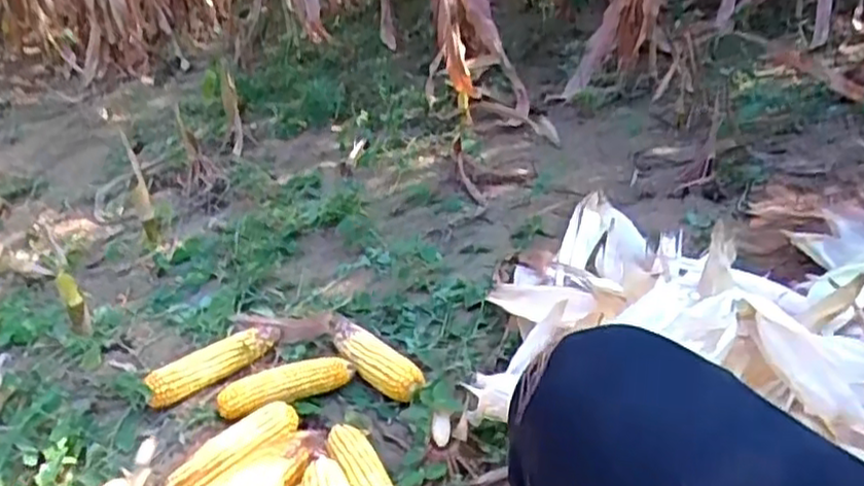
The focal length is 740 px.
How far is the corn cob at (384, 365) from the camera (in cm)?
105.2
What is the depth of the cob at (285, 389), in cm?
100.6
